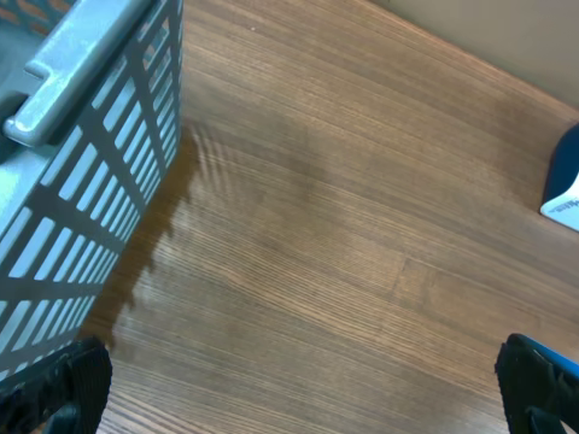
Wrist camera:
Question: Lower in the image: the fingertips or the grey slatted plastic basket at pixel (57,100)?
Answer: the fingertips

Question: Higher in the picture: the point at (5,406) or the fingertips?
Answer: the fingertips

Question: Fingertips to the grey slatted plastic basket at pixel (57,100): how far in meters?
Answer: 0.095

